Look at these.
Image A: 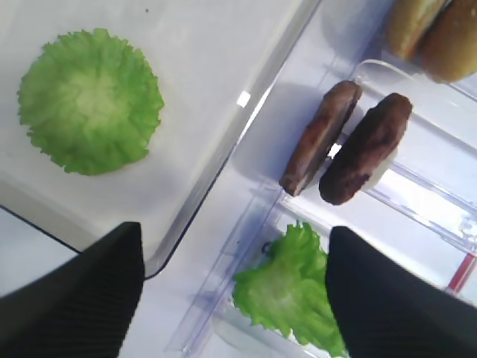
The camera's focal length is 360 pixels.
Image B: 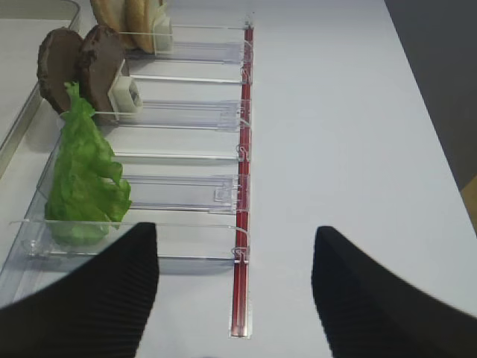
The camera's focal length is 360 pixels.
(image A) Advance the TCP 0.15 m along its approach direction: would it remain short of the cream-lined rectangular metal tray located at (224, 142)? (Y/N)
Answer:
Y
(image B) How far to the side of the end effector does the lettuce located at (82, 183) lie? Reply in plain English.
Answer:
Centering the tool tip on the lettuce located at (82, 183) calls for a sideways translation of 0.118 m to the left.
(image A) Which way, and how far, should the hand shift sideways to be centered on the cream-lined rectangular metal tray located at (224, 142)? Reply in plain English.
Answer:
I need to move sideways to line up with the cream-lined rectangular metal tray located at (224, 142), and the move is 0.012 m to the left.
